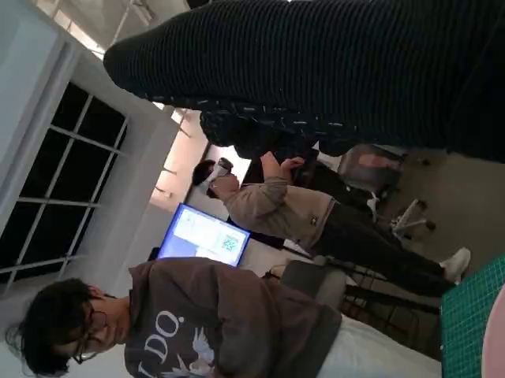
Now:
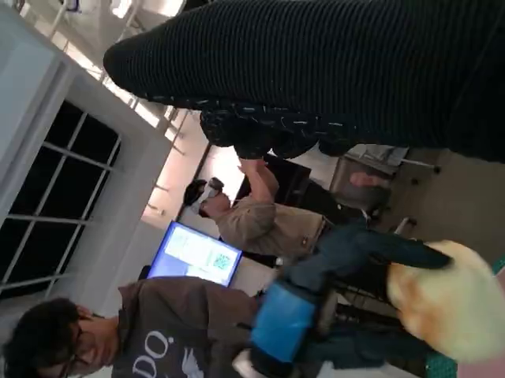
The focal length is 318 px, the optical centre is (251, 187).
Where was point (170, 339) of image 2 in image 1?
[181, 319]
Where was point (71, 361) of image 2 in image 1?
[84, 339]
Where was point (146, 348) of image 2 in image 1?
[157, 327]
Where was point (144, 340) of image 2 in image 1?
[154, 319]
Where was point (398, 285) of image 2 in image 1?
moved
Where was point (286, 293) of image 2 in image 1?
moved
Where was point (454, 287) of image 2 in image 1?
moved
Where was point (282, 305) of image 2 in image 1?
moved
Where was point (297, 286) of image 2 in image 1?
moved
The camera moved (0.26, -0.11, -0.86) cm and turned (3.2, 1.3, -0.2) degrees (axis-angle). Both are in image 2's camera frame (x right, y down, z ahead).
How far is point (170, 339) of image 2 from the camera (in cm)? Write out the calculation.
Same point in image 1: (181, 319)
Lens distortion: small
Without the rotation = (181, 319) rotated by (-3.2, -1.3, 0.2) degrees = (171, 341)
Disparity in y = 341 − 339 = 2 px, too small to triangulate
Estimated depth ≈ 72.9 cm
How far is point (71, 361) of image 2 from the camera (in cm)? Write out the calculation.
Same point in image 1: (84, 339)
Lens distortion: small
Without the rotation = (84, 339) rotated by (-3.2, -1.3, 0.2) degrees = (69, 363)
Disparity in x = 69 − 71 = -2 px, too small to triangulate
Estimated depth ≈ 66.6 cm
